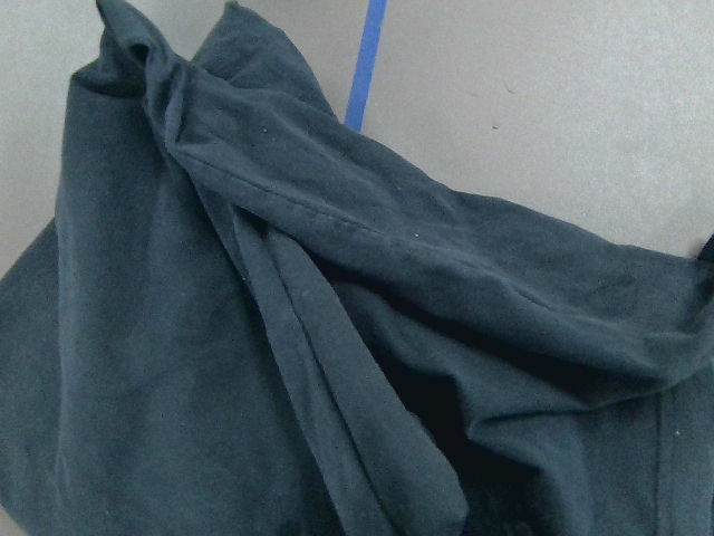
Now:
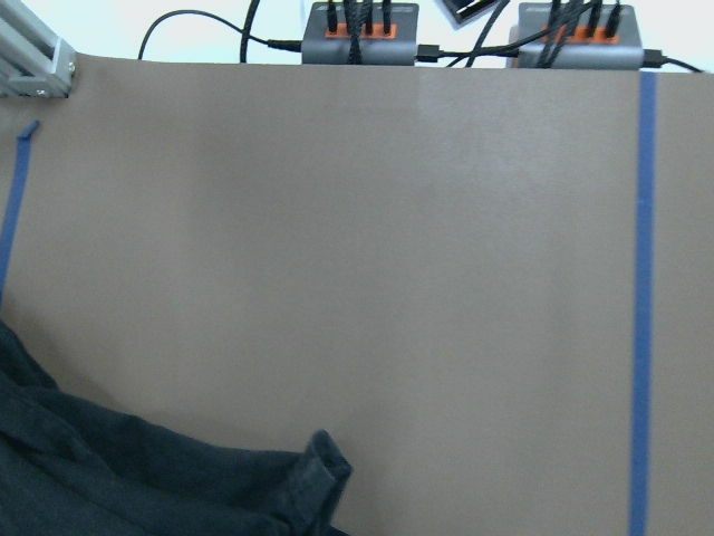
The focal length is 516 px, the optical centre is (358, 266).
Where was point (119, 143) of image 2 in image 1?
out of view
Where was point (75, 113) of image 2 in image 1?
out of view
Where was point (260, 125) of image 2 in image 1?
out of view
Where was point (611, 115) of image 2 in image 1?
out of view
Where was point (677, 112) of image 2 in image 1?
out of view
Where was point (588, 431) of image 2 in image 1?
out of view
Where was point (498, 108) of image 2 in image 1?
out of view
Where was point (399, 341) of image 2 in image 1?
out of view
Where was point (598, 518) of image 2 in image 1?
out of view
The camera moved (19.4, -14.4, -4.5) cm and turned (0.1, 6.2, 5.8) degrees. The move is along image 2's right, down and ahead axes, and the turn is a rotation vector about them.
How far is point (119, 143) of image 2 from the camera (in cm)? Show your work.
In image 1: out of view, so can't triangulate
Depth ~ 34.2 cm
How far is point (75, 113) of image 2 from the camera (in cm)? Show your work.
In image 1: out of view, so can't triangulate
Depth ~ 34.8 cm
